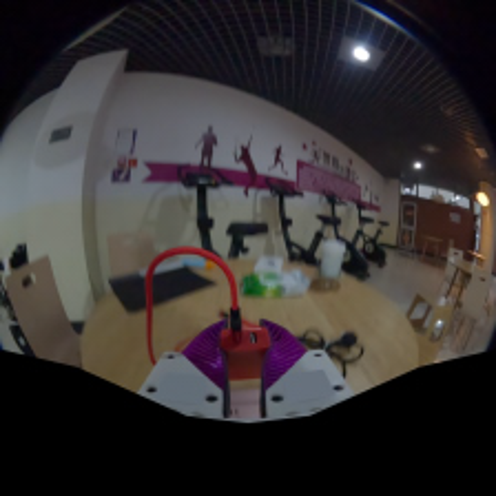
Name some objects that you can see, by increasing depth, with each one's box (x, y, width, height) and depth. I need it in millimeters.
1. black coiled cable: [299, 328, 66, 48], 366 mm
2. black mat: [108, 268, 105, 44], 492 mm
3. green plastic package: [241, 272, 42, 25], 574 mm
4. white plastic cup: [321, 239, 24, 40], 607 mm
5. wooden chair: [108, 232, 49, 45], 1144 mm

